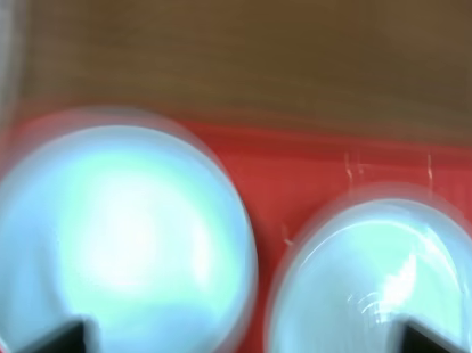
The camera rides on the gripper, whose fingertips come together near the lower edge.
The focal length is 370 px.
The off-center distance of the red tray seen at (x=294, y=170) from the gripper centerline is 3.4 centimeters right.
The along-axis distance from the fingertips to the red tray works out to 17.1 centimeters.
